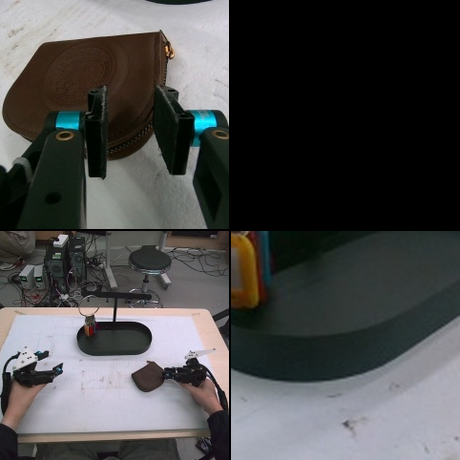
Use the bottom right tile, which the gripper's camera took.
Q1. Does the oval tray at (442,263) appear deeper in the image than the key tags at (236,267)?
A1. Yes

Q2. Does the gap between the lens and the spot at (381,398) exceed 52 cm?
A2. No

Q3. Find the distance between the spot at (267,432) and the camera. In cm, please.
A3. About 21.6 cm

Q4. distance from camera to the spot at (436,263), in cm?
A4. About 38.3 cm

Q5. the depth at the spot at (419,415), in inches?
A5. About 9.0 in

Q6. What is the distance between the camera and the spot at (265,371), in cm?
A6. About 24.6 cm

